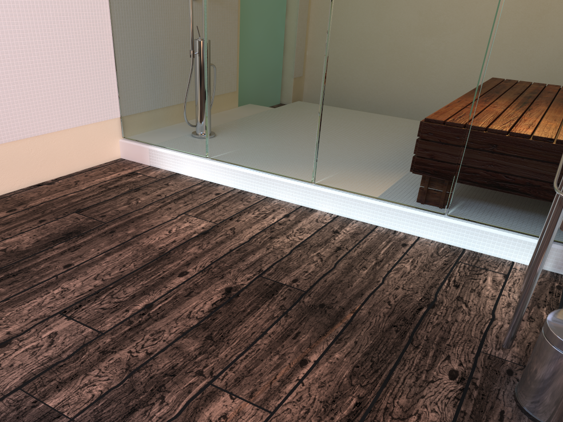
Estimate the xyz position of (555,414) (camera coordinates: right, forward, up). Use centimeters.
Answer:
(73, 134, -54)

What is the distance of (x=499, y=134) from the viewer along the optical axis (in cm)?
210

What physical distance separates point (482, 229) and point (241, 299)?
3.74 ft

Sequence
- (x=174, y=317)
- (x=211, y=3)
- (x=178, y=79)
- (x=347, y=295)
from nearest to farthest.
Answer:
1. (x=174, y=317)
2. (x=347, y=295)
3. (x=211, y=3)
4. (x=178, y=79)

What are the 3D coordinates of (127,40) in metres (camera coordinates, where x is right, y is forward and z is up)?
(-0.87, 2.92, 0.97)

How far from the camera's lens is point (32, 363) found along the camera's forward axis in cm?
149

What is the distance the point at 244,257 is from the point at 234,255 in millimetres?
42

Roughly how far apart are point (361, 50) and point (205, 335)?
1.42 m

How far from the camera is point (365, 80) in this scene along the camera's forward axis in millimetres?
2310

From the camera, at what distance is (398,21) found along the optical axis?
7.07 feet

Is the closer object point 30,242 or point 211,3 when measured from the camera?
point 30,242

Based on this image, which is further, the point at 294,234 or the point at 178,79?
the point at 178,79

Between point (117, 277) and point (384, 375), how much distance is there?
3.50ft

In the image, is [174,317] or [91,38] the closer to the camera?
[174,317]

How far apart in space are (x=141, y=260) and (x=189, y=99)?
114cm

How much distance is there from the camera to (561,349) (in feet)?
4.16

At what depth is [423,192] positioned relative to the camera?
7.73 ft

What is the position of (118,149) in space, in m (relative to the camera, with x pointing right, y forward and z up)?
(-1.04, 3.23, 0.39)

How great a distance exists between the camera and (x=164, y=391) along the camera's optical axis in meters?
1.42

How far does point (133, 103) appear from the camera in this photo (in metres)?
3.07

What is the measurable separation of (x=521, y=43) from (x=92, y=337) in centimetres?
187

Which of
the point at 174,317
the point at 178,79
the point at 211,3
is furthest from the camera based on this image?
the point at 178,79

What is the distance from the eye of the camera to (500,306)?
6.23 feet
